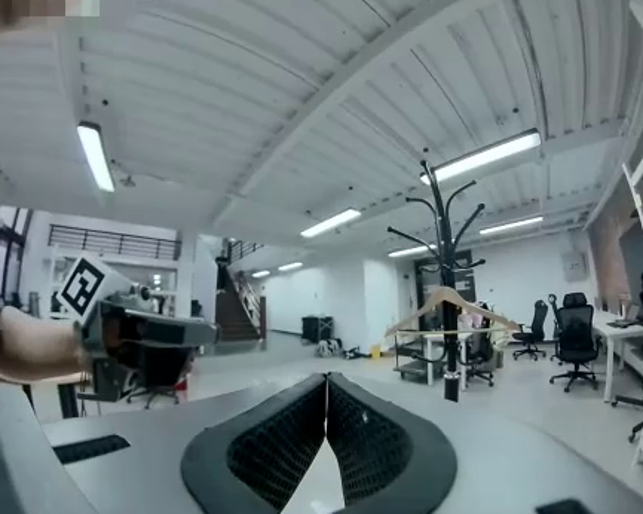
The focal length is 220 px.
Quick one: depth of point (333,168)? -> The depth is 269 cm.
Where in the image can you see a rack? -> (447,260)
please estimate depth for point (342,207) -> Looks like 378 cm.
